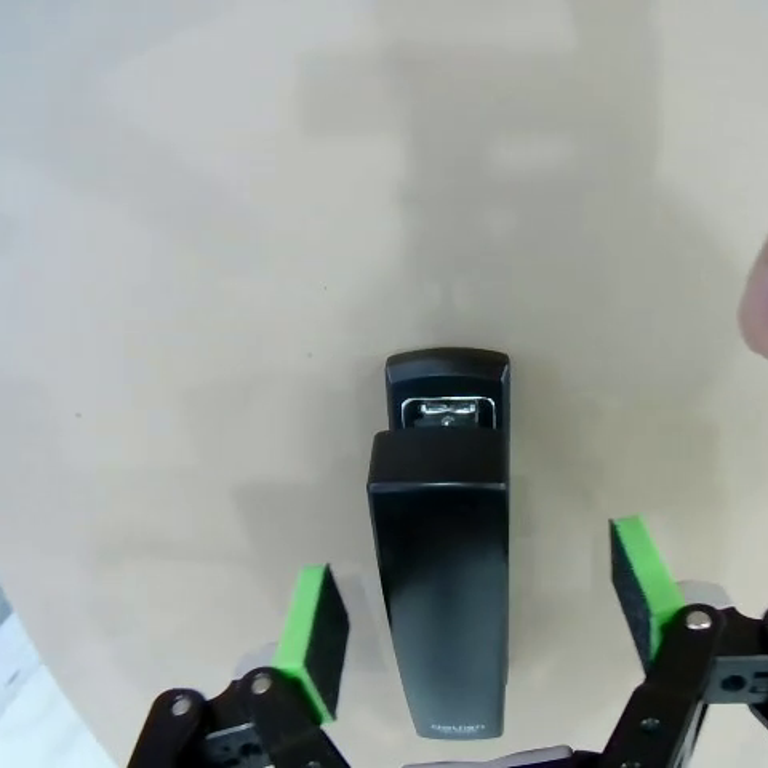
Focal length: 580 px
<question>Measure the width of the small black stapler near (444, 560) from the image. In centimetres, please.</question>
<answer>Around 2.9 cm, I'd say.</answer>
